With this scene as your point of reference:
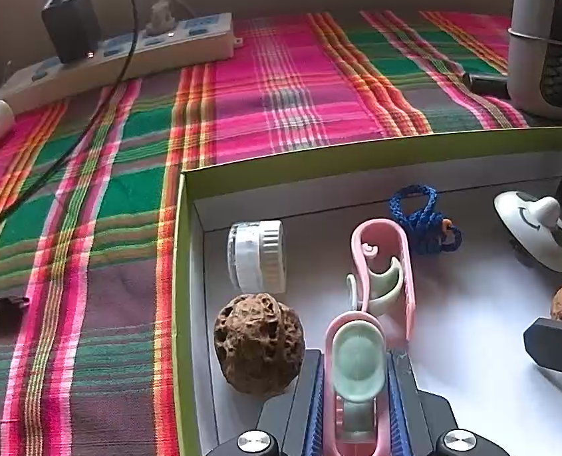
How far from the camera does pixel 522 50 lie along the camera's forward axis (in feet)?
0.708

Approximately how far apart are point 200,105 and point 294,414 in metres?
0.238

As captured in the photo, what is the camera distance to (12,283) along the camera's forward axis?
0.181 metres

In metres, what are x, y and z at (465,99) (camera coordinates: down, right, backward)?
(-0.096, 0.129, -0.265)

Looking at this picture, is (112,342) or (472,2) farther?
(472,2)

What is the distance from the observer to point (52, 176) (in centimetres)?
24.4

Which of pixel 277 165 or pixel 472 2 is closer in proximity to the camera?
pixel 277 165

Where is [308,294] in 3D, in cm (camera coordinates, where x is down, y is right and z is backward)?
(2.5, 1.0, -15.7)

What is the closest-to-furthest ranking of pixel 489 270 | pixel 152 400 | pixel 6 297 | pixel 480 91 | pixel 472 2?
pixel 152 400, pixel 489 270, pixel 6 297, pixel 480 91, pixel 472 2

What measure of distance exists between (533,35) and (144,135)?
26.0 centimetres

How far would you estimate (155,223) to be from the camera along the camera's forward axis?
196 mm

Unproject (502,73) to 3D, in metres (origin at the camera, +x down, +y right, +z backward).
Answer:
(-0.140, 0.186, -0.302)

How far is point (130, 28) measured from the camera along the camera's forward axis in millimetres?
451

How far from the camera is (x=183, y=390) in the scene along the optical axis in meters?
0.102

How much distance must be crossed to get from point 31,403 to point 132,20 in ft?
1.507

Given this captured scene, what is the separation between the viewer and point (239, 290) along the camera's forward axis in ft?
0.524

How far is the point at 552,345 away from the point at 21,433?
0.202 metres

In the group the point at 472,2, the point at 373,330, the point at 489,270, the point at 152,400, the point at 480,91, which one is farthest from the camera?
the point at 472,2

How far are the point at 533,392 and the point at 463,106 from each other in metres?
0.203

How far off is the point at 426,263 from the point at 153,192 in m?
0.144

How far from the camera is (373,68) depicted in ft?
1.017

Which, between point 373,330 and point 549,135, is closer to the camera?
point 373,330

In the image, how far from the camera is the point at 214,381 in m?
0.133
